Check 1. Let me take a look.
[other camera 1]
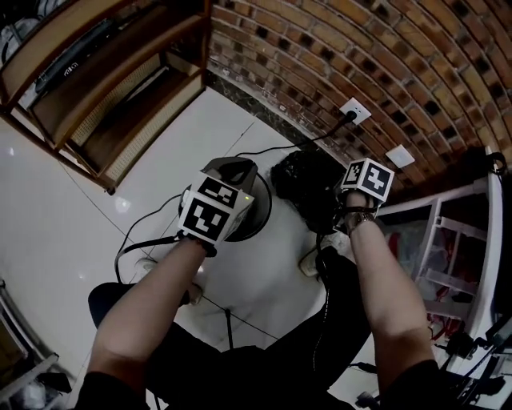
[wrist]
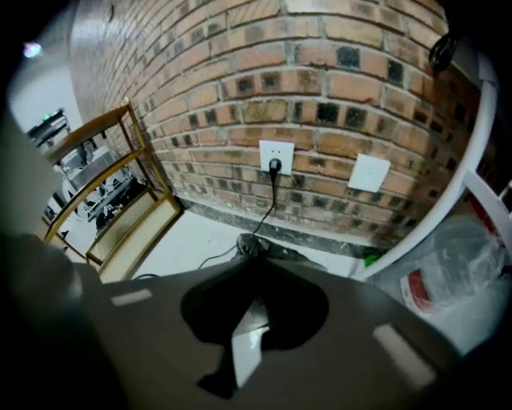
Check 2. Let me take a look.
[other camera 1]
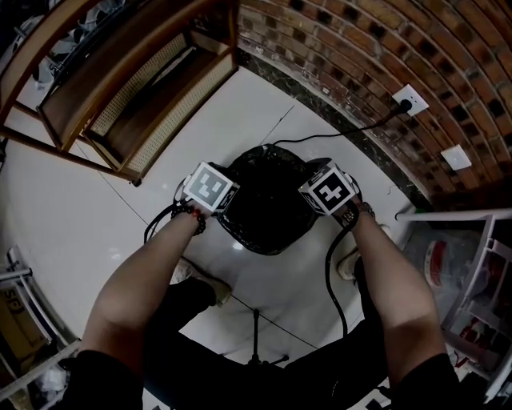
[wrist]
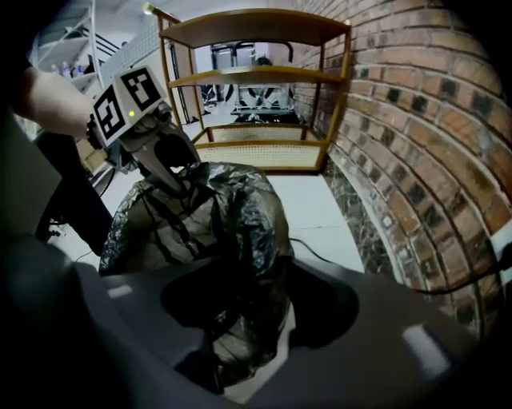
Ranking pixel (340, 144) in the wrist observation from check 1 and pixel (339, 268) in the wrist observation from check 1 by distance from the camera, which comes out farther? pixel (339, 268) in the wrist observation from check 1
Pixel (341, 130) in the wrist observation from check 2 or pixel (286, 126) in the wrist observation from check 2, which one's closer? pixel (341, 130) in the wrist observation from check 2
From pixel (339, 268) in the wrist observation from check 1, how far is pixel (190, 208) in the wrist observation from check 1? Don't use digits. eighty-seven centimetres
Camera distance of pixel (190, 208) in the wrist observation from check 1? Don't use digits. seventy-one centimetres
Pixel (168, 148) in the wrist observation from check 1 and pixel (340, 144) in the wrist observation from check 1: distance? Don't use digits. sixty-four centimetres
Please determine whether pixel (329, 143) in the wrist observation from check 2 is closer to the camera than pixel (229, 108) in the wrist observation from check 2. yep
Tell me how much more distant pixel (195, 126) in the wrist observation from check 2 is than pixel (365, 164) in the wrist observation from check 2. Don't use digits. one hundred nineteen centimetres
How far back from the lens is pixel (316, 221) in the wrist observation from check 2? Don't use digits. forty-two centimetres
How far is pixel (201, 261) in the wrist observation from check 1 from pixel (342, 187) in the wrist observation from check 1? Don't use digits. sixty-three centimetres
